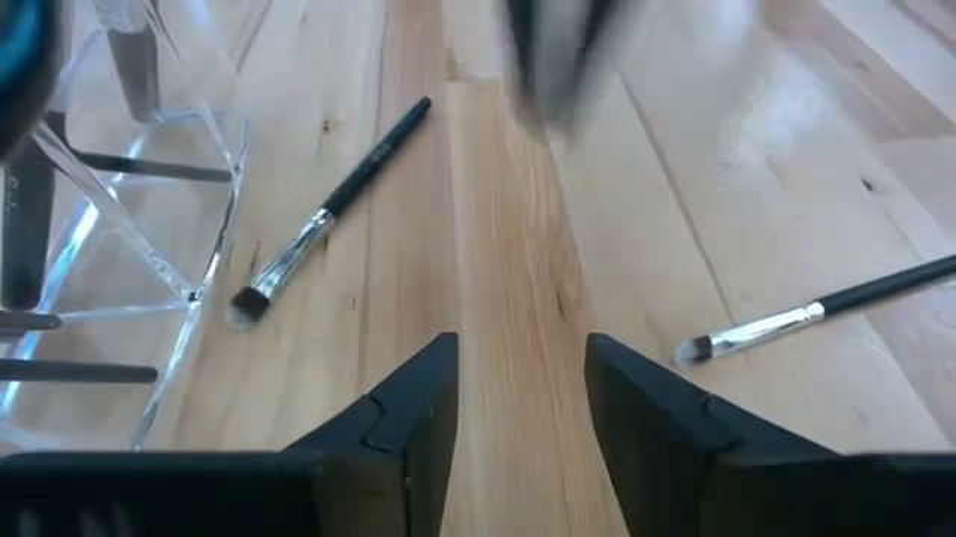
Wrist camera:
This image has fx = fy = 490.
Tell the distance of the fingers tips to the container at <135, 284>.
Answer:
15.2 cm.
